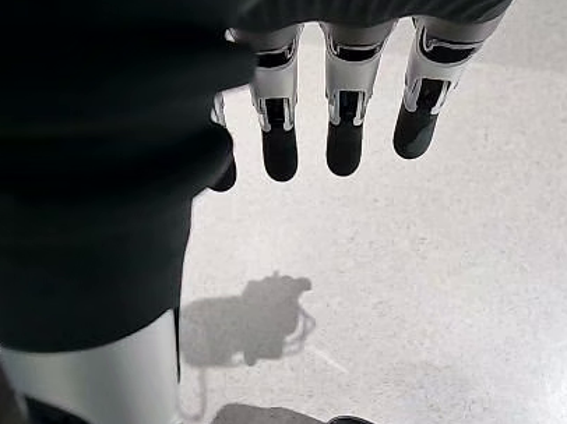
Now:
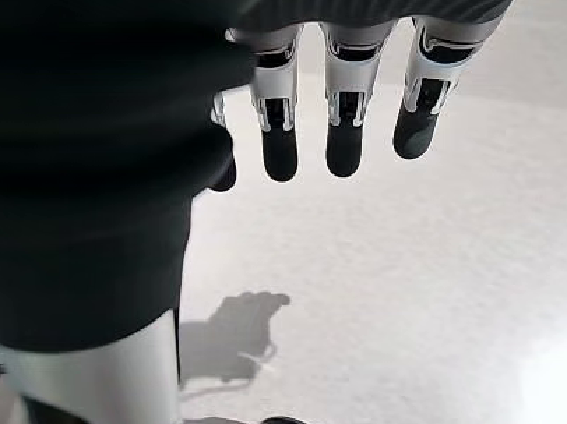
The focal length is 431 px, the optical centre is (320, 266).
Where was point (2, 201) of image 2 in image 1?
on the gripper
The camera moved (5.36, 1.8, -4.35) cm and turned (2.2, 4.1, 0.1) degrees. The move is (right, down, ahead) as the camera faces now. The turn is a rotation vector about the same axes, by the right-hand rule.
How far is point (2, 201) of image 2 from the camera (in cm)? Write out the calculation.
Same point in image 1: it moves with the camera, so can't triangulate
Depth ≈ 4.6 cm
